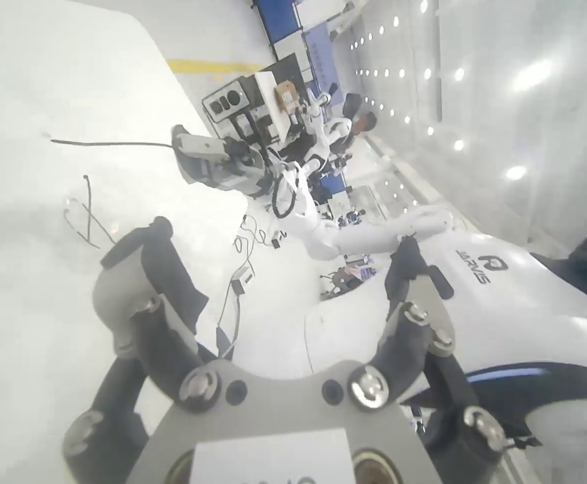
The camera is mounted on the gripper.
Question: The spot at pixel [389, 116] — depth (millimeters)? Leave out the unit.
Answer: 5787

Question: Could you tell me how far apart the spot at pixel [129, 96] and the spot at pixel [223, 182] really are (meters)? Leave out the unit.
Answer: 0.406

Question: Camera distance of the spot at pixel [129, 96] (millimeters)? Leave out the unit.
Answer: 473

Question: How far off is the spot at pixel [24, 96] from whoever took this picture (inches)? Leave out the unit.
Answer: 11.9

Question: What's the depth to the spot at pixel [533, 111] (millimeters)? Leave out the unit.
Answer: 2977

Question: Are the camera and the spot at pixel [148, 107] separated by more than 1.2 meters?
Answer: No.

